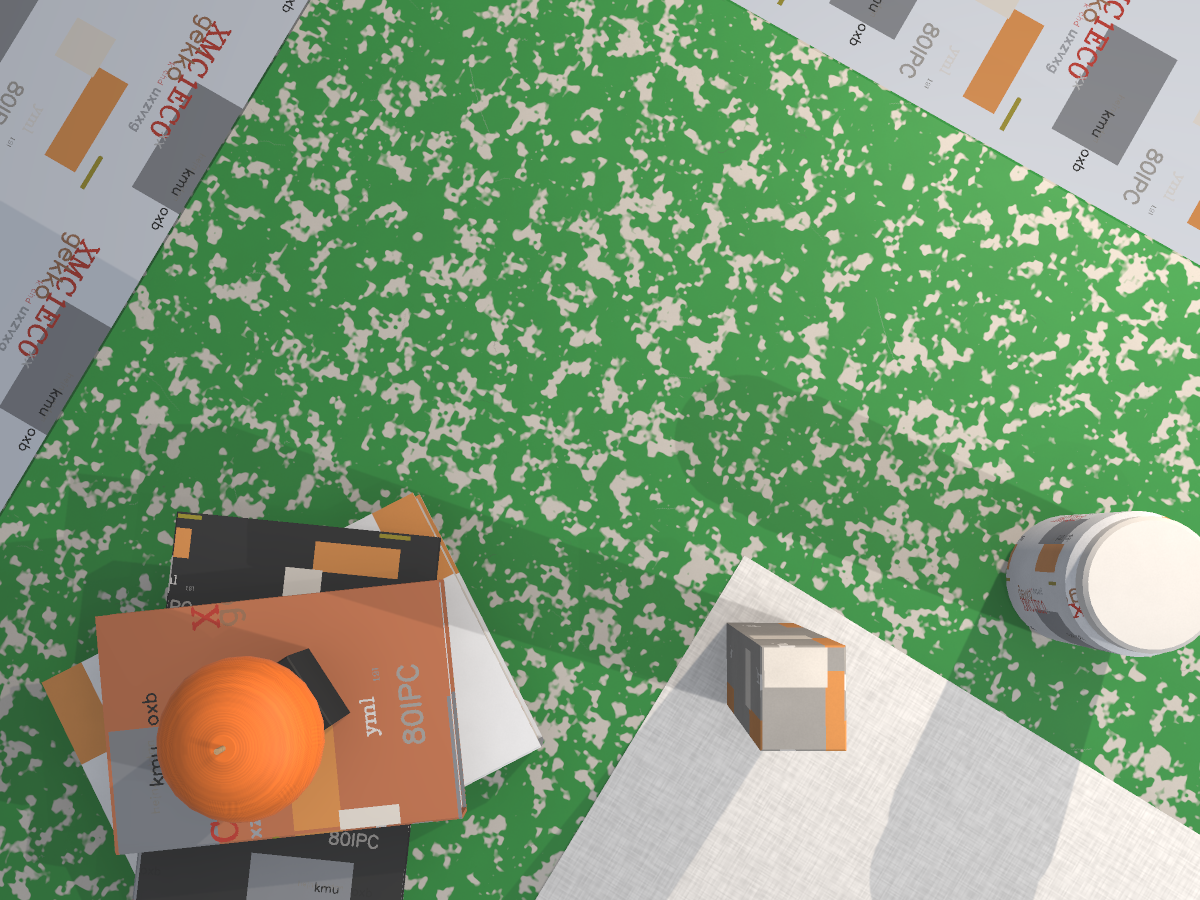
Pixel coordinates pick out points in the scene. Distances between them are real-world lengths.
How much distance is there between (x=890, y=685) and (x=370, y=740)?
28.0 cm

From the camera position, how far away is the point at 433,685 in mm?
783

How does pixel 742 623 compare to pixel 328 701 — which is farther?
pixel 742 623

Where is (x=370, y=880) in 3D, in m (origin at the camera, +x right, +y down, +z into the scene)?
(-0.118, 0.221, 0.802)

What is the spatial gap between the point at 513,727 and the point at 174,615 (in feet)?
0.597

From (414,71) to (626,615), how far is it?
1.059ft

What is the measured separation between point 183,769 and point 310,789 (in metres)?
0.123

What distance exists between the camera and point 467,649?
819 millimetres

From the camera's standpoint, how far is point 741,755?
33.26 inches

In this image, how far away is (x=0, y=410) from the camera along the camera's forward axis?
153.0cm

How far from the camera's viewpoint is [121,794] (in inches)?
30.75

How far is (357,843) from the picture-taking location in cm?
80.3

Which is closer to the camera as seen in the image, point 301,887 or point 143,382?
point 301,887

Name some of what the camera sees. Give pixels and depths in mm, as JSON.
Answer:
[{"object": "box", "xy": [787, 686], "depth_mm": 657}]

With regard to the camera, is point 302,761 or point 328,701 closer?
point 302,761

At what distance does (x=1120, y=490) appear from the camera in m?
0.852

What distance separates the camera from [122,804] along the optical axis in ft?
2.562

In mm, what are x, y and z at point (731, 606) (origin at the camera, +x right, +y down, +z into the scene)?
(71, 85, 850)
